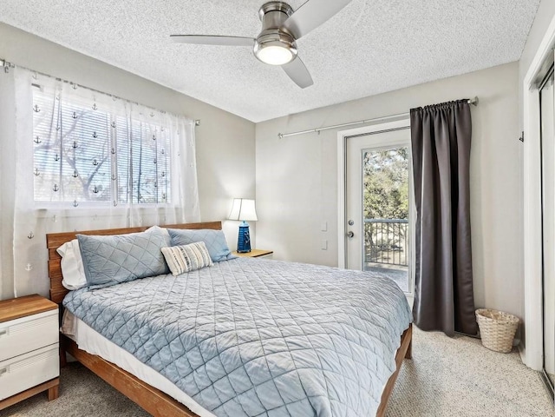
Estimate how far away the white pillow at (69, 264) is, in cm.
211.3
